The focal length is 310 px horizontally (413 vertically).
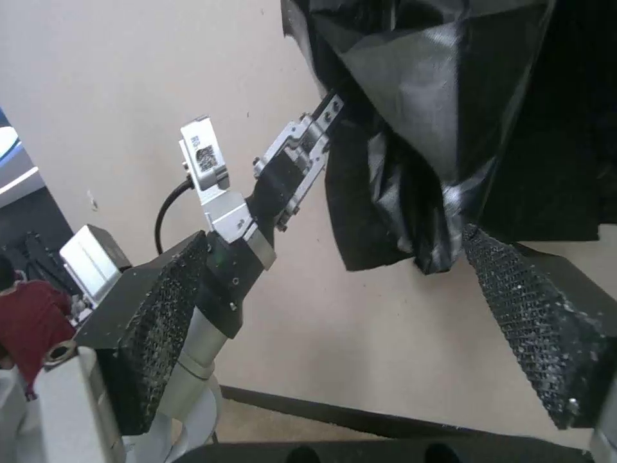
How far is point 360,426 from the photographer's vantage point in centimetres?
80.3

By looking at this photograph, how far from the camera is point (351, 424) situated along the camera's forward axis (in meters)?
0.822

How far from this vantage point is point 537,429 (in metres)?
0.525

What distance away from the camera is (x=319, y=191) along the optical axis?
1.951 ft
